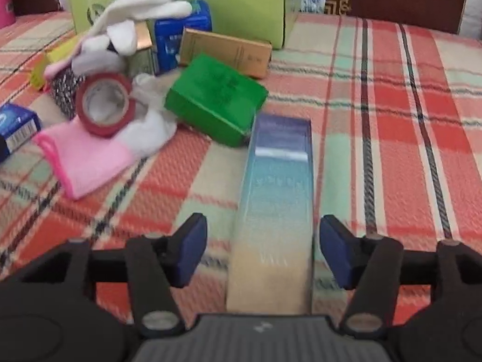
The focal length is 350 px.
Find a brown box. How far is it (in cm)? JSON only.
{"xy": [249, 58], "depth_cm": 30.4}
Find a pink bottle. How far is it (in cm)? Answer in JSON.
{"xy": [0, 1], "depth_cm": 49.6}
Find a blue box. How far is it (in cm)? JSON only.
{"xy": [168, 31], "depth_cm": 29.9}
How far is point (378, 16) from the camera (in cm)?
46.1
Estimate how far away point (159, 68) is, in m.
0.315
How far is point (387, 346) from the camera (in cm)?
5.1
